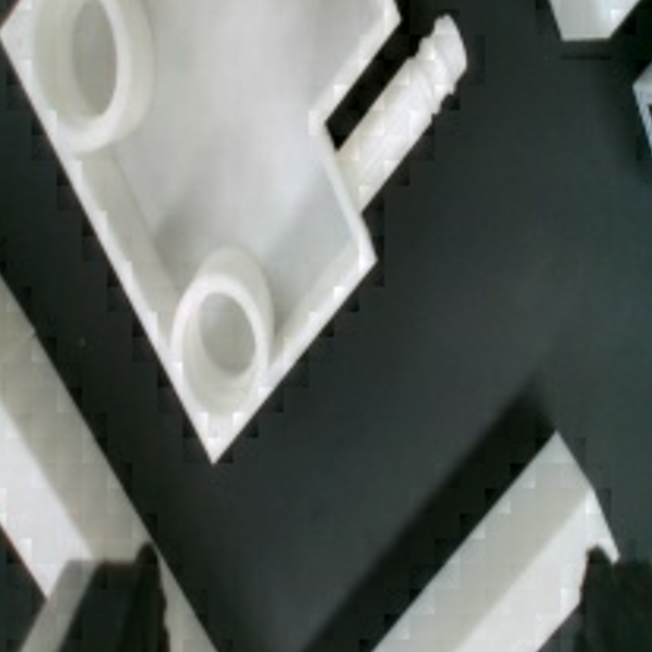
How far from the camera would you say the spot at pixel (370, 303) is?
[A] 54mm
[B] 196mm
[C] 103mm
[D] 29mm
[B] 196mm
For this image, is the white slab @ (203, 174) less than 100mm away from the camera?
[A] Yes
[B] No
[B] No
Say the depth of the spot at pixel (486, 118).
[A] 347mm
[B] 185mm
[B] 185mm
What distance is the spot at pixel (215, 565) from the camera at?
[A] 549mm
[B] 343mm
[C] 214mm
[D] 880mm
[C] 214mm
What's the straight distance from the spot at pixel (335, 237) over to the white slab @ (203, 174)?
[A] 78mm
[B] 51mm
[B] 51mm
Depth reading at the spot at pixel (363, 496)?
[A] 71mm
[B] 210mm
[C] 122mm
[B] 210mm
